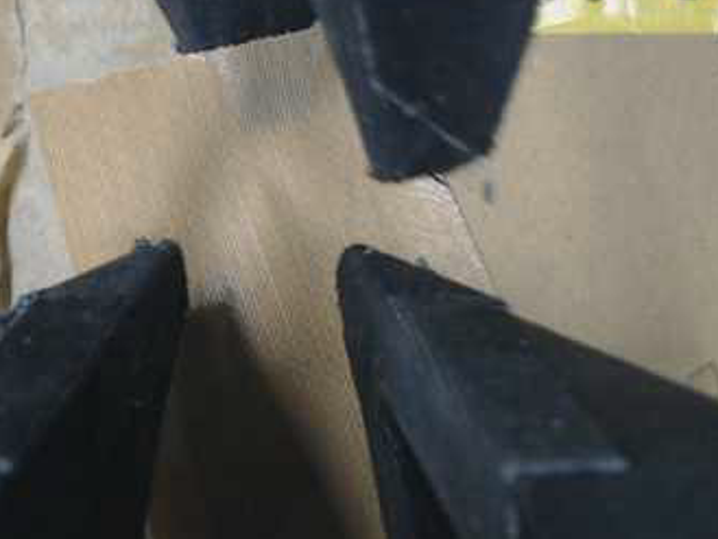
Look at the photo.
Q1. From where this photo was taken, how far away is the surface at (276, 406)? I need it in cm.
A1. 16.5cm.

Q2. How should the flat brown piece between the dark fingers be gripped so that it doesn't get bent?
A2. Gently, by its edges

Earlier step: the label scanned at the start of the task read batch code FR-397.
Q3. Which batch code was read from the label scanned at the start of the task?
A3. The batch code was FR-397.

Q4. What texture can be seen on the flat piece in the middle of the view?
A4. It has fine, closely spaced parallel lines.

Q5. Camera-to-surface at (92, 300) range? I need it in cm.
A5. 13.9cm.

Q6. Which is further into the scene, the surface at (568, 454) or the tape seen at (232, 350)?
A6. The tape seen at (232, 350).

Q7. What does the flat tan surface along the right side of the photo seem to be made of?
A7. Cardboard

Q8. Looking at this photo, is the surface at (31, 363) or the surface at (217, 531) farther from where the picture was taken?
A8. The surface at (217, 531).

